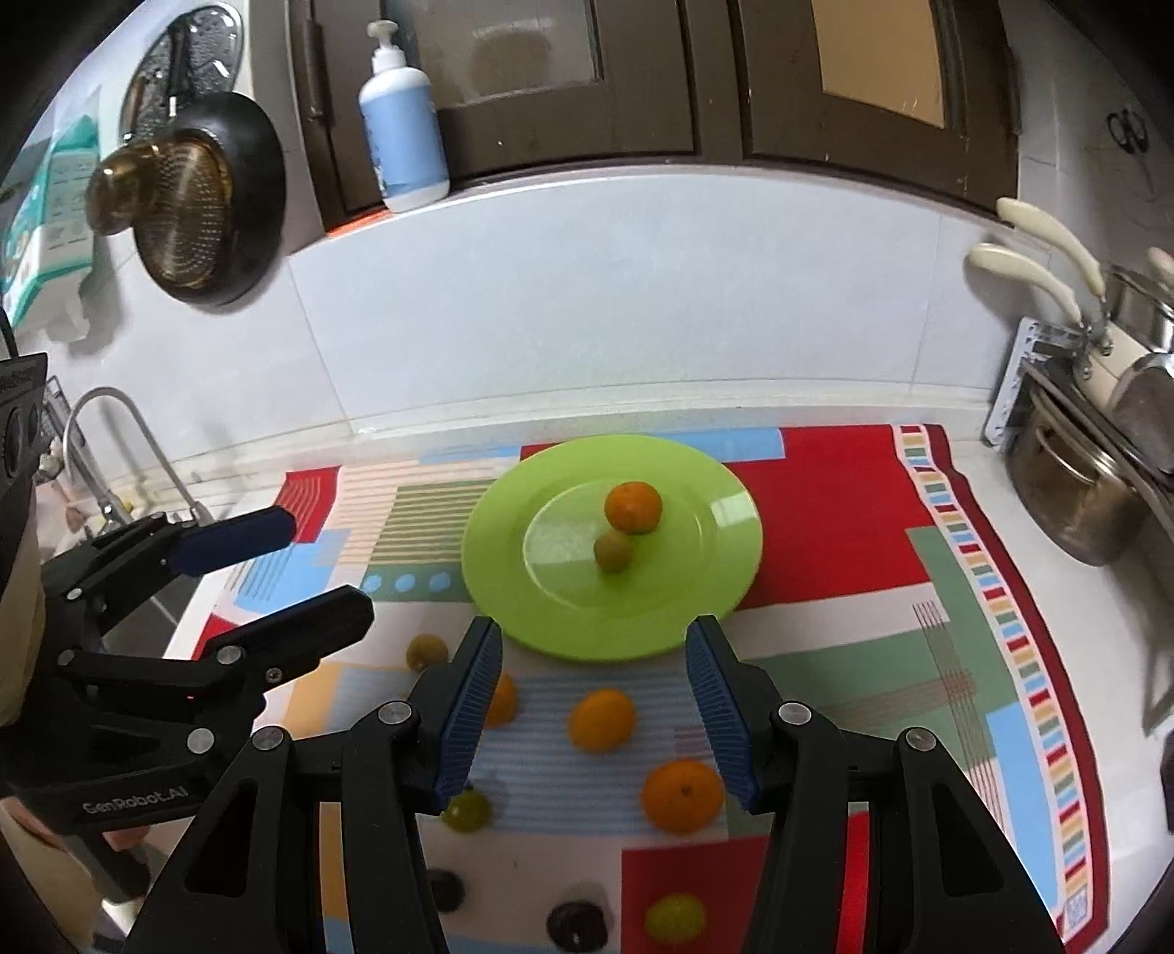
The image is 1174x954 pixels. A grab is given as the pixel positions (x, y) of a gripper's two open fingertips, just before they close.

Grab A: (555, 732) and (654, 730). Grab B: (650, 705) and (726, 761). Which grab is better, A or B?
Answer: A

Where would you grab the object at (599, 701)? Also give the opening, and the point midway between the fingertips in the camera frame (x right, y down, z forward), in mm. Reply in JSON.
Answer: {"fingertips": [[553, 740], [654, 714]], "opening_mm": 59, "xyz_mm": [6, 124, 230]}

